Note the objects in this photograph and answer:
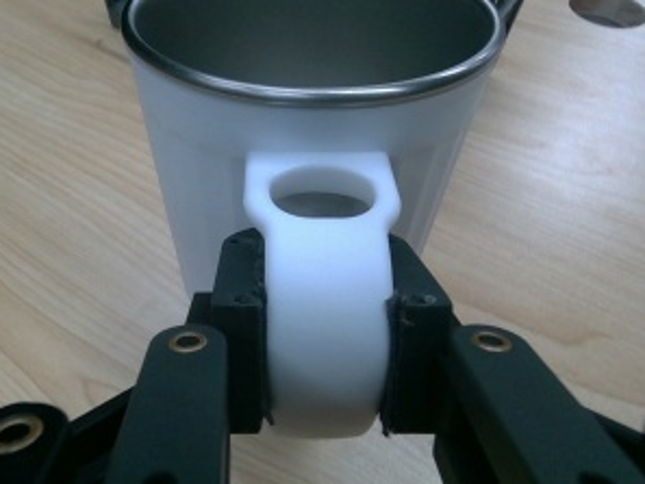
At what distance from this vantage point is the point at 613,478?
51mm

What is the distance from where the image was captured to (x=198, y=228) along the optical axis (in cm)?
13.1

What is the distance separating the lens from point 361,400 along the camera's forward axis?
3.13 inches

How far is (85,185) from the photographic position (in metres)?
0.222

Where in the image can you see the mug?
[313,120]

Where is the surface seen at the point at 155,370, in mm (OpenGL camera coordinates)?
(-23, -18, -63)

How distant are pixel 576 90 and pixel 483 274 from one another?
152 mm

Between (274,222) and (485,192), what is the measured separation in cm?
17.5

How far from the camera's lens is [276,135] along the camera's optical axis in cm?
9.2

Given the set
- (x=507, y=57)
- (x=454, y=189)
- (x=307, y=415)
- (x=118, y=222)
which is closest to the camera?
(x=307, y=415)

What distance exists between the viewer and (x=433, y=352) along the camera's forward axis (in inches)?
3.07

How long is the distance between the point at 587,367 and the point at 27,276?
228 millimetres

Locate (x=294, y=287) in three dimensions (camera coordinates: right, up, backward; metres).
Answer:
(-0.005, -0.008, -0.079)

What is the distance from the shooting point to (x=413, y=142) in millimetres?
100

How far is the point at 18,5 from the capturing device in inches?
12.40

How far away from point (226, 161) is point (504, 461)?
73 mm

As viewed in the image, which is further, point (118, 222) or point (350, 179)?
point (118, 222)
